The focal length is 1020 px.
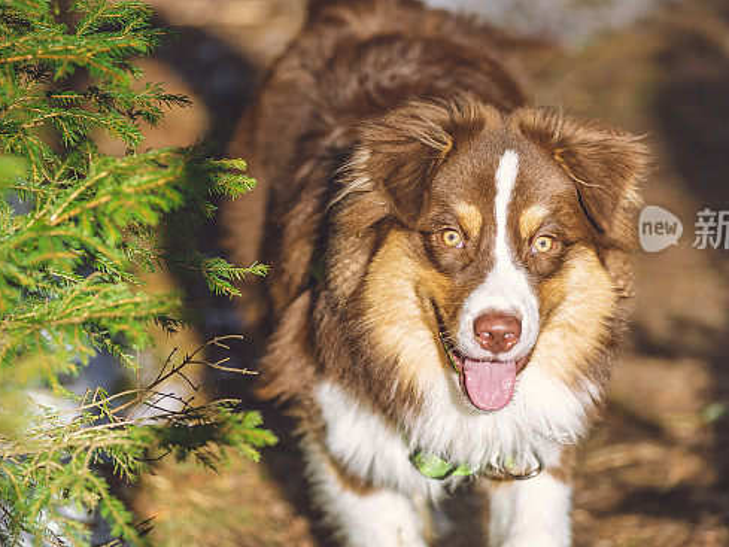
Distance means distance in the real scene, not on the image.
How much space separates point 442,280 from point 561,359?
52 centimetres

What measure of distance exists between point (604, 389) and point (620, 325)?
22cm

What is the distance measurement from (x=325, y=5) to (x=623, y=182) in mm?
1945

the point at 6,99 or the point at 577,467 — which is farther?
the point at 577,467

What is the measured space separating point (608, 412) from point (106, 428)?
322cm

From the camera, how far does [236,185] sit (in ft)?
8.25

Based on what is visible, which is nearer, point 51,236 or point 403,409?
point 51,236

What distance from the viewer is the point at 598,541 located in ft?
14.0

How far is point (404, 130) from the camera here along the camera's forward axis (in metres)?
3.16

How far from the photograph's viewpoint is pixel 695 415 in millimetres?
5226

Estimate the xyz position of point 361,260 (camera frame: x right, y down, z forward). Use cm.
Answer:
(-1, -4, 318)

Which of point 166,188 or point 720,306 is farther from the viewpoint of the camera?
point 720,306

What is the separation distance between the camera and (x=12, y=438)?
99.5 inches

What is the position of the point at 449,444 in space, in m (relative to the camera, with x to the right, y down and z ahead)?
(0.27, 0.54, 3.28)

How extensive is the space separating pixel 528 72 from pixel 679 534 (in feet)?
14.6

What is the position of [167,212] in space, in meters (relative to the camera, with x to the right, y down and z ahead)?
(-0.48, -0.15, 2.49)

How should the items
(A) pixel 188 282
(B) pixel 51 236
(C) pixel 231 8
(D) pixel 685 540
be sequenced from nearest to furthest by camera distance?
(B) pixel 51 236
(D) pixel 685 540
(A) pixel 188 282
(C) pixel 231 8

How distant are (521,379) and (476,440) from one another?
249mm

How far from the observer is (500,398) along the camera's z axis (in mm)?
3032

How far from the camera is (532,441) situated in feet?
10.9

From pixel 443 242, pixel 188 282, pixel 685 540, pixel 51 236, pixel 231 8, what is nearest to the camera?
pixel 51 236

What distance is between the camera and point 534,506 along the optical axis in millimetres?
3382

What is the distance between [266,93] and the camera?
173 inches
